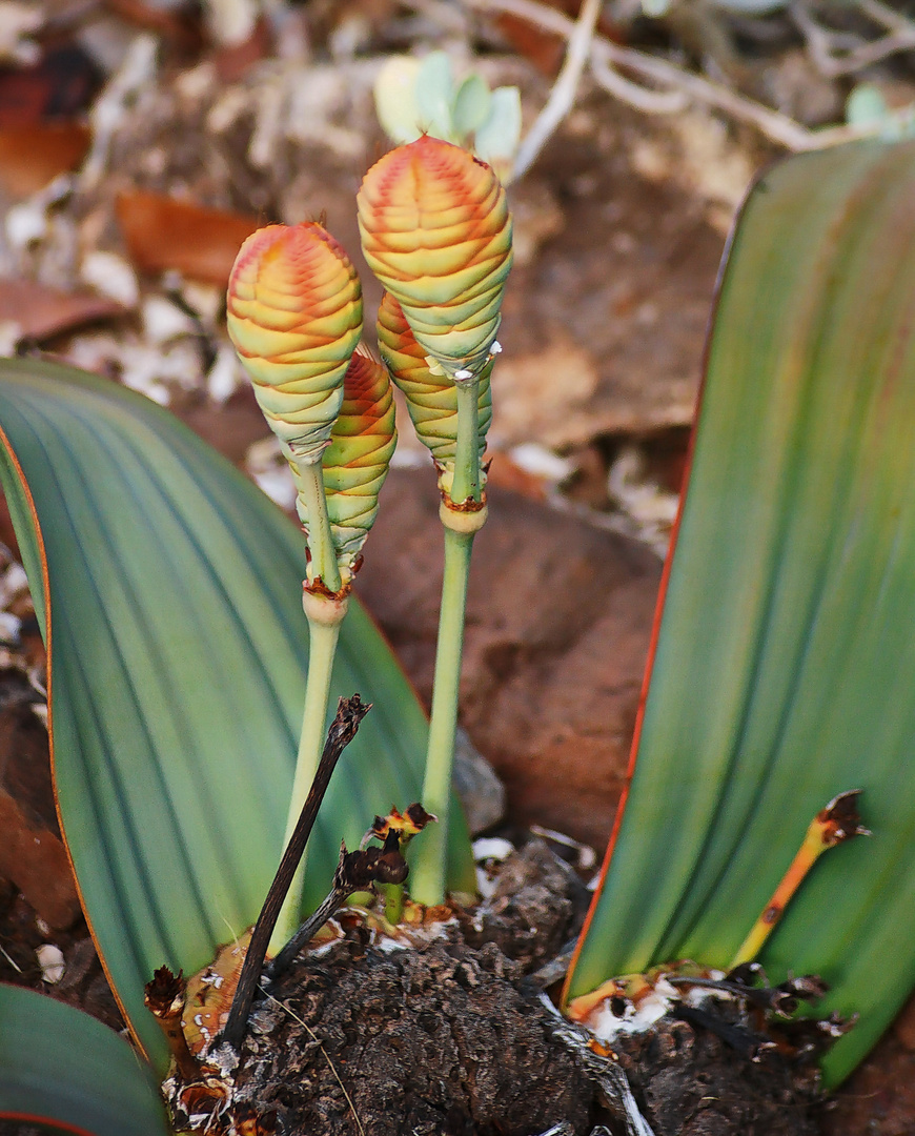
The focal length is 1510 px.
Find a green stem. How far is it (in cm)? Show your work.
Location: (451, 647)
Opposite edges: (428, 900), (473, 383)
Size in the image = √((473 − 428)² + (900 − 383)²) = 519 px
Real size ≈ 10.0 cm
Distance = focal length × real size / size in the image = 1510 × 10.0 / 519 = 29.1 cm
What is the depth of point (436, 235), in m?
0.239
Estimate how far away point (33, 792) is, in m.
0.334
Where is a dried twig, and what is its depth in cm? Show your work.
Location: (287, 868)
Opposite edges: (226, 1041), (356, 694)
Size in the image = √((356 − 226)² + (1041 − 694)²) = 371 px
Real size ≈ 6.6 cm
Distance = focal length × real size / size in the image = 1510 × 6.6 / 371 = 26.9 cm
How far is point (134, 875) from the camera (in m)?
0.289
